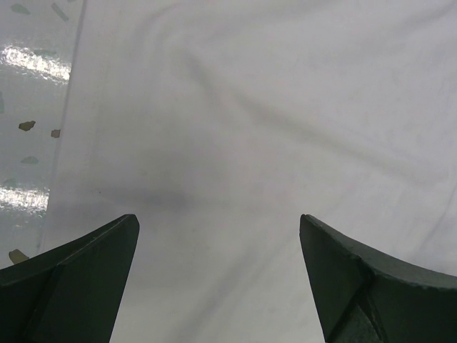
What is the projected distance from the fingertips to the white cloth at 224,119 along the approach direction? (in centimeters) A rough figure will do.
about 9 cm
